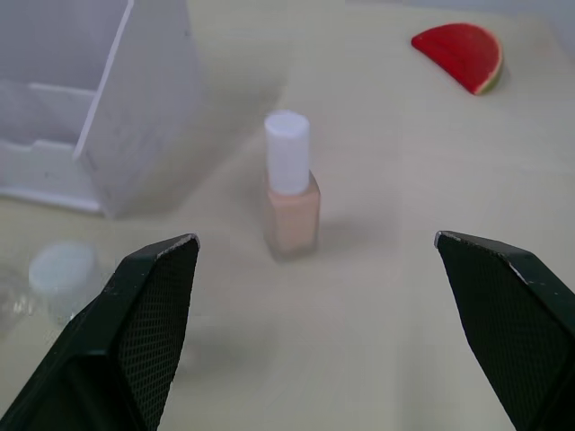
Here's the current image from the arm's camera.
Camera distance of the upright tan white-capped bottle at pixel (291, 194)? It's roughly 213 mm from the lens.
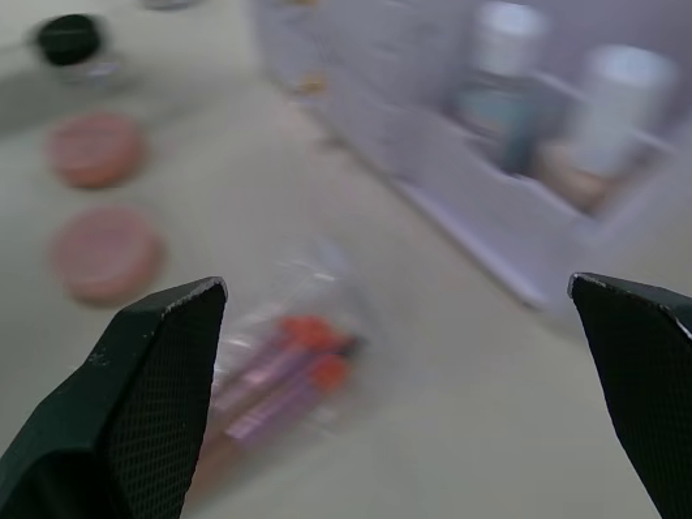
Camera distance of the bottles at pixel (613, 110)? It's roughly 194 mm from the lens.
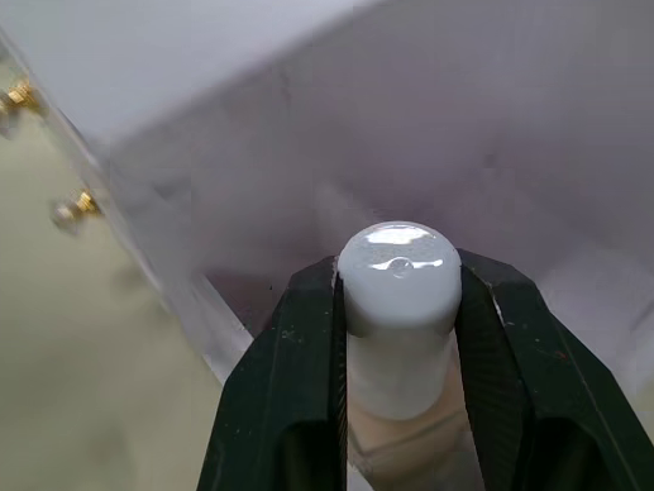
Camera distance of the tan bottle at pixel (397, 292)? It's roughly 83 mm from the lens.
